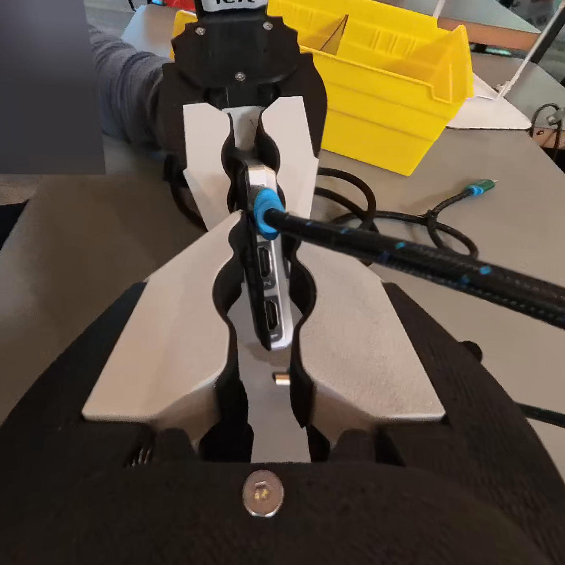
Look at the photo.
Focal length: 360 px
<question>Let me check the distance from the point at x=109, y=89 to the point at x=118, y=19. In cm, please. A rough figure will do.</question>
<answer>258 cm</answer>
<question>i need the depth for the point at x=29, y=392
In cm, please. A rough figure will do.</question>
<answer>7 cm</answer>
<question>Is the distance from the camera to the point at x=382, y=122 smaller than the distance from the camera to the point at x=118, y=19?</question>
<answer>yes</answer>
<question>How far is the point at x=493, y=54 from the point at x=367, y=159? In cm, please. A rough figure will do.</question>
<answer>54 cm</answer>
